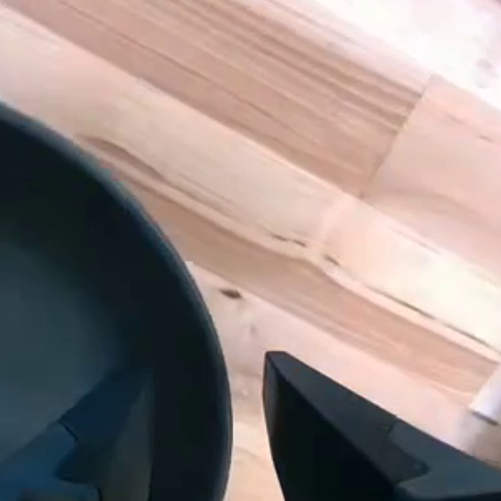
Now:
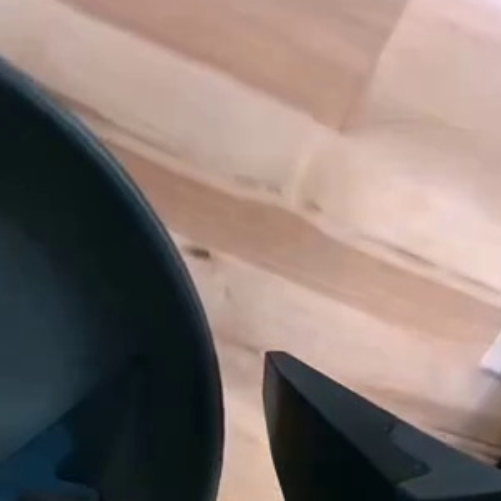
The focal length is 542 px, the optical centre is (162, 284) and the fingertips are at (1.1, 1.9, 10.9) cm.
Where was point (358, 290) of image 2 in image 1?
[366, 334]
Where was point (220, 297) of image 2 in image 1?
[246, 333]
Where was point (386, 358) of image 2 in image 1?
[388, 397]
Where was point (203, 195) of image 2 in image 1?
[239, 244]
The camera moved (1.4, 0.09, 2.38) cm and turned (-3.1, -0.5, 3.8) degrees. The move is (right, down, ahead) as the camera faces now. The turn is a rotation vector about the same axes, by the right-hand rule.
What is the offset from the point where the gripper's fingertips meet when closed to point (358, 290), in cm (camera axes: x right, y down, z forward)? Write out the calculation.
In image 1: (366, 334)
Lens distortion: small
Corrected for the turn = (366, 334) rotated by (3.1, 0.5, -3.8) degrees = (373, 291)
Disparity in x = 373 − 358 = 15 px
Pixels from centre = 373 − 162 = 211 px
Depth = (focal length × move right − pixels from centre × move ahead) / disparity = (542 × 1.4 − 211 × 2.38) / 15 = (758.8 − 502.18) / 15 = 256.62 / 15 = 17.1 cm
Right of the camera = (x − centre x) × depth / focal length = (358 − 162) × 17.1 / 542 = 6.2 cm
Down from the camera = (y − centre y) × depth / focal length = (290 − 284) × 17.1 / 542 = 0.2 cm
From the fingertips = (right, down, depth) − fingertips = (6.2, 0.2, 17.1) − (1.1, 1.9, 10.9) = (5.1, -1.7, 6.2) cm
Between the fingers? no
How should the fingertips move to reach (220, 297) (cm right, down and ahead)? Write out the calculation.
In image 1: (246, 333)
Lens distortion: small
Corrected for the turn = (246, 333) rotated by (3.1, 0.5, -3.8) degrees = (253, 298)
Disparity in x = 253 − 220 = 33 px
Pixels from centre = 253 − 162 = 91 px
Depth = (focal length × move right − pixels from centre × move ahead) / disparity = (542 × 1.4 − 91 × 2.38) / 33 = (758.8 − 216.58) / 33 = 542.22 / 33 = 16.4 cm
Right of the camera = (x − centre x) × depth / focal length = (220 − 162) × 16.4 / 542 = 1.8 cm
Down from the camera = (y − centre y) × depth / focal length = (297 − 284) × 16.4 / 542 = 0.4 cm
From the fingertips = (right, down, depth) − fingertips = (1.8, 0.4, 16.4) − (1.1, 1.9, 10.9) = (0.7, -1.5, 5.5) cm
Between the fingers? no
